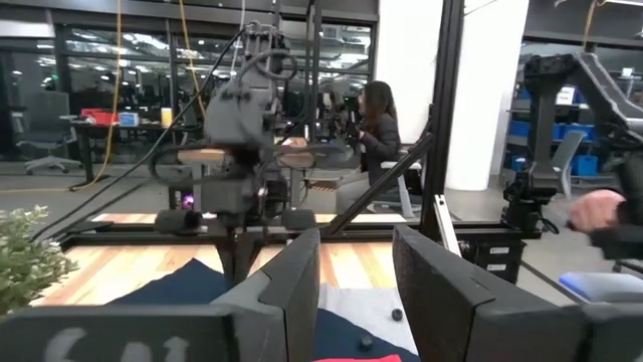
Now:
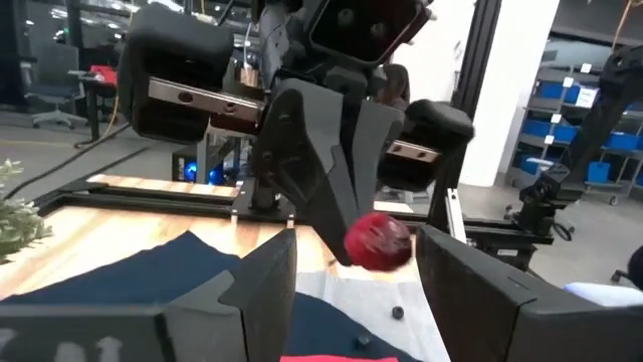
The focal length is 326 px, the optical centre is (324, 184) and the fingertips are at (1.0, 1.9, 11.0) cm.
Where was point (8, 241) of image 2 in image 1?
[43, 277]
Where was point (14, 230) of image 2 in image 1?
[46, 267]
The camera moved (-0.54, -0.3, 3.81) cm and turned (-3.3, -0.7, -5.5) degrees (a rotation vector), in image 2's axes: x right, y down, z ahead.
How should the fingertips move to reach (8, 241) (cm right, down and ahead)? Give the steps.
Match in image 1: (43, 277)
Lens distortion: small
With the camera's turn undone = (43, 277) rotated by (3.3, 0.7, 5.5) degrees = (47, 230)
Parallax in x = 47 - 8 = 39 px
Pixels from centre = 47 - 324 = -277 px
Depth = (focal length × move right - pixels from centre × move ahead) / parallax = (326 × (-0.54) - (-277) × 3.81) / 39 = (-176.04 - (-1055.37)) / 39 = 879.33 / 39 = 22.5 cm
Right of the camera ≈ -22.1 cm
Down from the camera ≈ 4.1 cm
Offset = (right, down, depth) - fingertips = (-22.1, 4.1, 22.5) - (1.0, 1.9, 11.0) = (-23.1, 2.2, 11.5) cm
Between the fingers? no
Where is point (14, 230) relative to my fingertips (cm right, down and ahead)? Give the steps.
Match in image 1: (46, 267)
Lens distortion: small
With the camera's turn undone = (46, 267) rotated by (3.3, 0.7, 5.5) degrees = (50, 220)
Parallax in x = 50 - 14 = 36 px
Pixels from centre = 50 - 324 = -274 px
Depth = (focal length × move right - pixels from centre × move ahead) / parallax = (326 × (-0.54) - (-274) × 3.81) / 36 = (-176.04 - (-1043.94)) / 36 = 867.9 / 36 = 24.1 cm
Right of the camera ≈ -23.2 cm
Down from the camera ≈ 3.5 cm
Offset = (right, down, depth) - fingertips = (-23.2, 3.5, 24.1) - (1.0, 1.9, 11.0) = (-24.2, 1.6, 13.1) cm
Between the fingers? no
